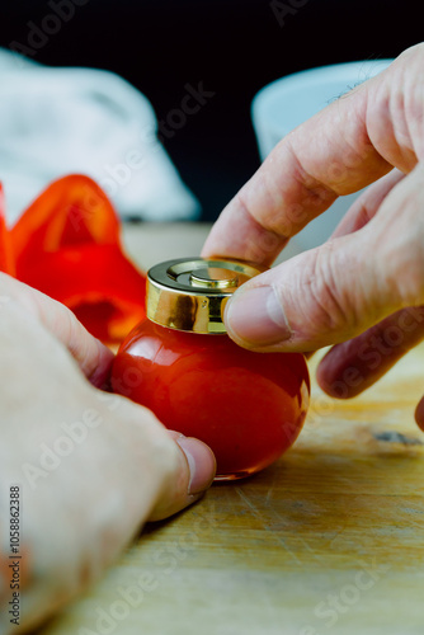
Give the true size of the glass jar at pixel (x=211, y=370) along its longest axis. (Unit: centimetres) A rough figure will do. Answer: Approx. 7cm.
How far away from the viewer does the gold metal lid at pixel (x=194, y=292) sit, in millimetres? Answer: Approx. 315mm.
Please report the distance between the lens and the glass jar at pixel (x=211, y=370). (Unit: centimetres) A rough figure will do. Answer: Approx. 31cm.
